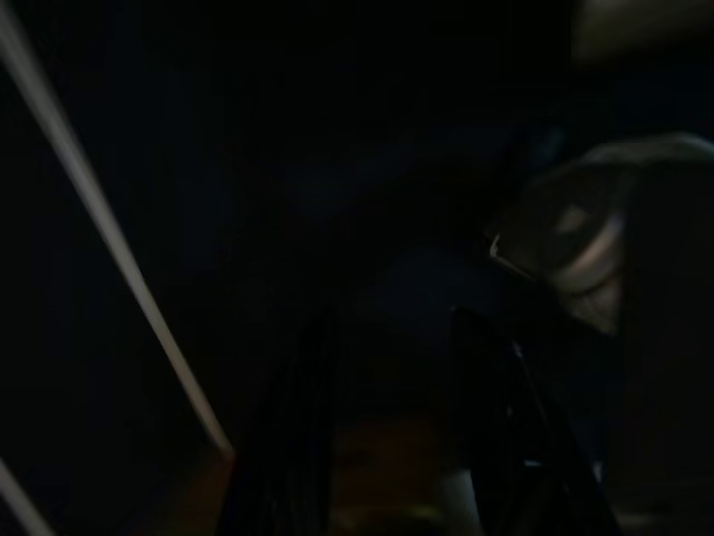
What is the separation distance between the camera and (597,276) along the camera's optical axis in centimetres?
25.3

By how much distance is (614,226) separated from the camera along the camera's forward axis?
0.812 feet

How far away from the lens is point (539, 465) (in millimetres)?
67

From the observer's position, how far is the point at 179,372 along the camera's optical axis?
2.410 ft

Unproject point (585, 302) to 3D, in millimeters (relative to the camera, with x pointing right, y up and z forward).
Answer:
(131, -21, 265)

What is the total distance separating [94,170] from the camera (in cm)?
61.0

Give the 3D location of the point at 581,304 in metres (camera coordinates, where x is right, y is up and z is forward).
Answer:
(0.130, -0.022, 0.268)

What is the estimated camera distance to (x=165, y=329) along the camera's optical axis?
714 mm

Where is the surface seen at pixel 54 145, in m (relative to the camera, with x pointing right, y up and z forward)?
(-0.404, 0.159, 0.591)

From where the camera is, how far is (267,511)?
0.063m

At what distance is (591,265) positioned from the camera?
0.251 meters

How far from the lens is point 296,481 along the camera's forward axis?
2.71 inches
